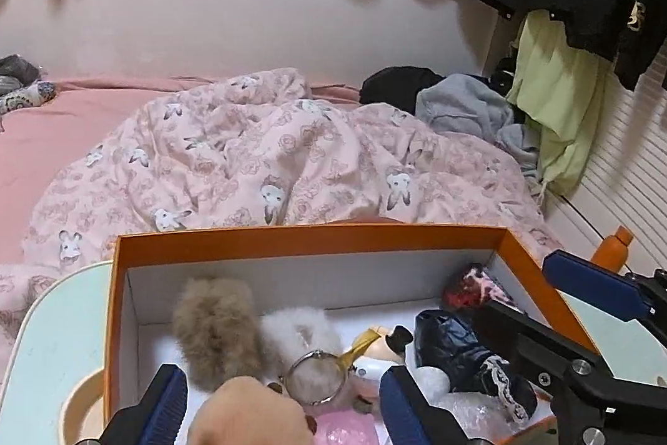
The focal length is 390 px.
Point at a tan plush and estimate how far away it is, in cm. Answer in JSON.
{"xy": [250, 441], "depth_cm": 14.8}
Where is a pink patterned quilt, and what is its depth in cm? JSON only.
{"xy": [246, 150], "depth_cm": 57.7}
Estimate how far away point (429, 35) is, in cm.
110.7
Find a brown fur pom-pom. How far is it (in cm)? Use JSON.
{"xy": [215, 323], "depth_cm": 17.1}
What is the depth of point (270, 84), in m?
0.99
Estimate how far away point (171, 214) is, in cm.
59.0
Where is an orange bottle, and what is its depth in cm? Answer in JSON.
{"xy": [611, 255], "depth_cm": 57.8}
